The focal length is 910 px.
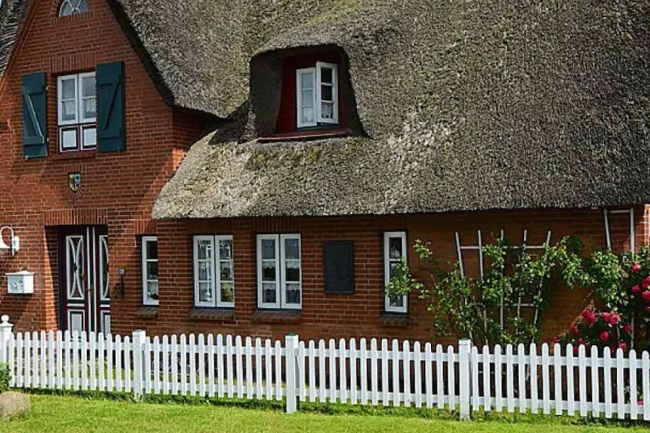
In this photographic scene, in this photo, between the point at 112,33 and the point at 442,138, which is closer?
the point at 442,138

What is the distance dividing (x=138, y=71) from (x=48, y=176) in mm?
2786

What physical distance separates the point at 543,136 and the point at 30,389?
8475 mm

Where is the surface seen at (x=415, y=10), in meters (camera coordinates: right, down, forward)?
(1.57, -3.57, 15.86)

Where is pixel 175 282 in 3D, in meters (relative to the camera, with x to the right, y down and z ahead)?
(-2.54, 1.15, 16.38)

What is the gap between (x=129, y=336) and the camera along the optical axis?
1691 cm

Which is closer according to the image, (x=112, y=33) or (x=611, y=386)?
(x=611, y=386)

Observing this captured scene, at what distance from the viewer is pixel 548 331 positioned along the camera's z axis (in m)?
12.7

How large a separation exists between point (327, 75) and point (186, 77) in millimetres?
2463

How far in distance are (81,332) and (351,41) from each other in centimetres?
611

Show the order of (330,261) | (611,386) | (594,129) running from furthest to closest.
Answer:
(330,261) → (594,129) → (611,386)

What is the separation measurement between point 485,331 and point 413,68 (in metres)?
4.56

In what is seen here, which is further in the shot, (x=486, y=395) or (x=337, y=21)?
(x=337, y=21)

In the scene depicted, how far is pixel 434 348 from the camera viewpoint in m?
13.8

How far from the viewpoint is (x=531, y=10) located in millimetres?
14538

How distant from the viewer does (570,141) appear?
12331 mm

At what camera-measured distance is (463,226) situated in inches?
524

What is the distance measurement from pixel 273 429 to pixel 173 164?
6789 mm

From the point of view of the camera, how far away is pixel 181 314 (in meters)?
16.3

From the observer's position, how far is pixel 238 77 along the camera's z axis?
17.2 meters

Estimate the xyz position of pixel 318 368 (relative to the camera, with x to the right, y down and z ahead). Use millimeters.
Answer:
(-88, 2234, 13492)

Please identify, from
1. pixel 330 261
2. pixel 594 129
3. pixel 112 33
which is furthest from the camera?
pixel 112 33

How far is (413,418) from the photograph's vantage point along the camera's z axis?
442 inches
